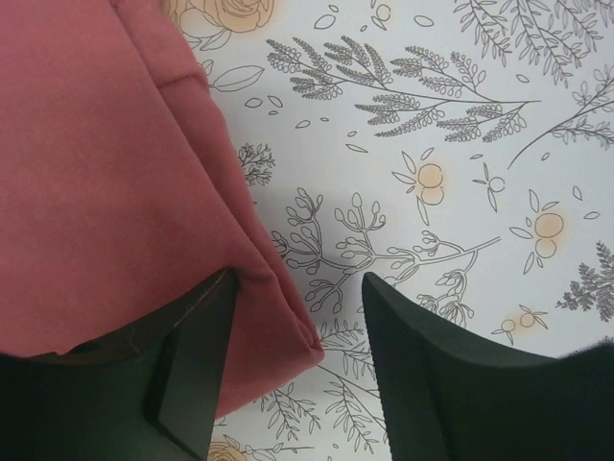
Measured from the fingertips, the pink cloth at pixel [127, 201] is 0.07m away.
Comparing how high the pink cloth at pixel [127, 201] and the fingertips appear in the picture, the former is higher.
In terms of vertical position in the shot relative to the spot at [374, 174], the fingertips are further down.
